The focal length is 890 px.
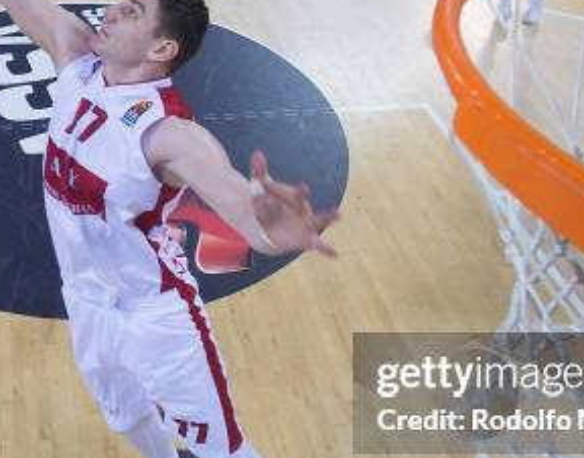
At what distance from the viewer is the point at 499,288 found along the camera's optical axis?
4.45m

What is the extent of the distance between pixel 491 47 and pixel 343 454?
3778mm

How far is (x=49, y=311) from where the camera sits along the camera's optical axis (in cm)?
414

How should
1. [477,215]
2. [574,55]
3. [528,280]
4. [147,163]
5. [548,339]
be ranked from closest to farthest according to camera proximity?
[147,163], [528,280], [548,339], [477,215], [574,55]

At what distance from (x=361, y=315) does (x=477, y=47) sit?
284 centimetres

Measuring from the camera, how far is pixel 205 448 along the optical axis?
8.55 feet

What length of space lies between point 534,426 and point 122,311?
1.98 meters

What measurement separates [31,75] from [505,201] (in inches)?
150

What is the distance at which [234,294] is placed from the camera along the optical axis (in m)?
4.33

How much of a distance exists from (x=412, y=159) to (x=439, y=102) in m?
0.72

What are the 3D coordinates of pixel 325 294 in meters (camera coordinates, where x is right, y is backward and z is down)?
(0.16, -4.36, 0.32)

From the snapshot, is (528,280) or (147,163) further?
(528,280)

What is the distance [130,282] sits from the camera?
2563mm

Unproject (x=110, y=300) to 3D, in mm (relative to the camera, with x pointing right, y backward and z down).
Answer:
(-538, -2608, 213)

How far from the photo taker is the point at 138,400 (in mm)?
2807

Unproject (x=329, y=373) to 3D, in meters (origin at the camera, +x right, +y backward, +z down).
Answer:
(0.16, -3.95, 0.64)

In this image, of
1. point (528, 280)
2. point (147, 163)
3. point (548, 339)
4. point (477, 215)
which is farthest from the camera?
point (477, 215)

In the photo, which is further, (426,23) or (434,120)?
(426,23)

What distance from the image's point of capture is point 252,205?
2.12m

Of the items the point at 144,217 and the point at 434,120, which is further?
the point at 434,120

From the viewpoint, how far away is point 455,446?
3683 mm

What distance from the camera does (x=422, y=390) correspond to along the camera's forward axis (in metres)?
3.92

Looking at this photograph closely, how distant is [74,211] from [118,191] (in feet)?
0.63
